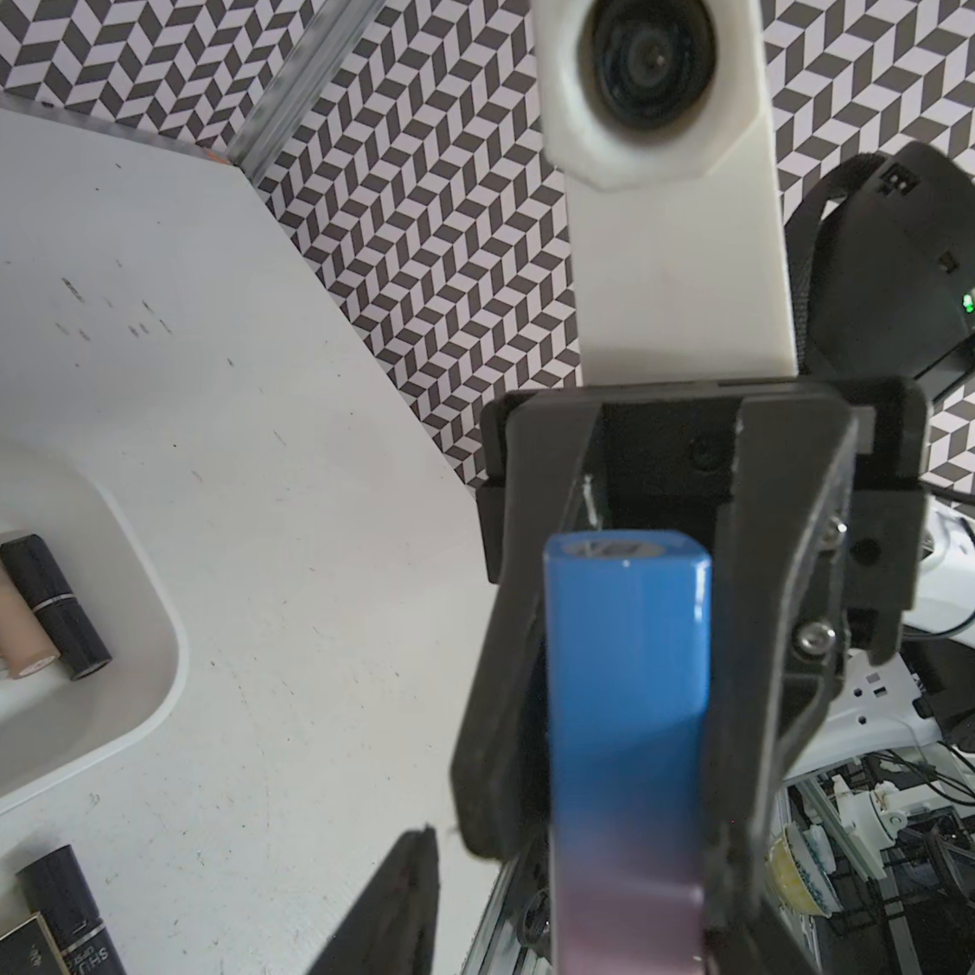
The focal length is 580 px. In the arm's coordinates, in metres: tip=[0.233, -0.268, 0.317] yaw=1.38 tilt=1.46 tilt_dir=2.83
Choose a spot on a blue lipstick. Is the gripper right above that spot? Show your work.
Blue lipstick: at (626, 672)
Spot straight below the gripper: (532, 839)
Gap right in the picture ≈ -0.014 m, ignoring height (the point only appears right of the landing spot because of the viewpoint)
Gap up in the picture ≈ 0.005 m
Picture right, in the arm's axes = (cos(yaw), sin(yaw)) = (cos(1.38), sin(1.38)) = (0.190, 0.982)
Picture up, in the arm's axes = (-sin(yaw), cos(yaw)) = (-0.982, 0.190)
Move = gap right × picture right + gap up × picture up = -0.014 × (0.190, 0.982) + 0.005 × (-0.982, 0.190) = (-0.008, -0.013) m
Target = tip + move = (0.233, -0.268) + (-0.008, -0.013) = (0.225, -0.281) m
Distance to move = √((-0.008)² + (-0.013)²) = 0.015 m
Lined up (within 0.02 m)? 0.015 < 0.02, so yes
